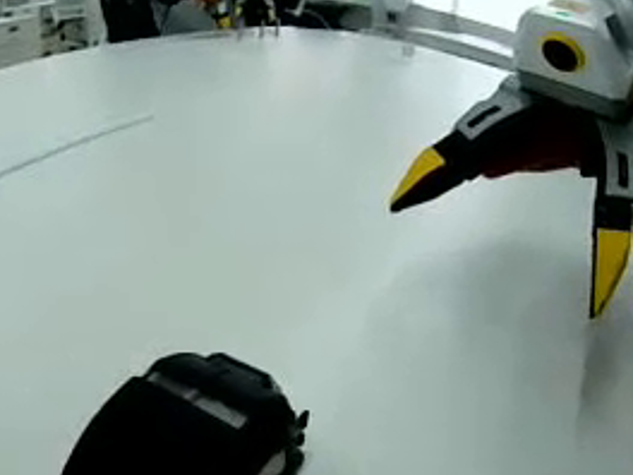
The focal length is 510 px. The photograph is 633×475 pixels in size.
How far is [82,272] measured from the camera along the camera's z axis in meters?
0.304

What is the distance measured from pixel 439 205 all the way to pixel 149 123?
35.3cm

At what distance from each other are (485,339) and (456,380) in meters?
0.049

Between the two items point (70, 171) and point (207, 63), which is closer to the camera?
point (70, 171)

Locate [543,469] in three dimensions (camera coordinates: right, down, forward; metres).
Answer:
(0.115, 0.108, 0.214)

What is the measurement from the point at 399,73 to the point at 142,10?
80.1 centimetres

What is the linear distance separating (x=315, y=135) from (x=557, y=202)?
29.8cm

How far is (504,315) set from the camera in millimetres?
328

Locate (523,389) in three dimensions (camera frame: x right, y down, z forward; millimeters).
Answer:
(121, 82, 265)

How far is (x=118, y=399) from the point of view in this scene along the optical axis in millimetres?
115

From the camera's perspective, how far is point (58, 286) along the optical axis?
0.288 metres

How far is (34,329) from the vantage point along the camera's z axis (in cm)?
25.1

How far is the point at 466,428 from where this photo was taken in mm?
234

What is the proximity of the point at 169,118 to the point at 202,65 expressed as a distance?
15.34 inches

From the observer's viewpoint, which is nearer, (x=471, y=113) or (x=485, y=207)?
(x=471, y=113)

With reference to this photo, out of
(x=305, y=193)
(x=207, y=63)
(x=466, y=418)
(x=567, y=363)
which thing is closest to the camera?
(x=466, y=418)

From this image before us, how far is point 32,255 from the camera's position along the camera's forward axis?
12.41 inches

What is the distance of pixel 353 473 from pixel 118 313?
0.161m

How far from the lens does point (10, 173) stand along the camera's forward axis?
43.5 centimetres

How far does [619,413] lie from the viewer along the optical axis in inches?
10.11

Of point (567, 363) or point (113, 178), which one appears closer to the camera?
point (567, 363)

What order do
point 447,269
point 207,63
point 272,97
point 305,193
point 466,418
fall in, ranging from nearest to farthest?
point 466,418
point 447,269
point 305,193
point 272,97
point 207,63

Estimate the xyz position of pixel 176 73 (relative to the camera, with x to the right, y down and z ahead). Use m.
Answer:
(-0.248, -0.310, 0.877)
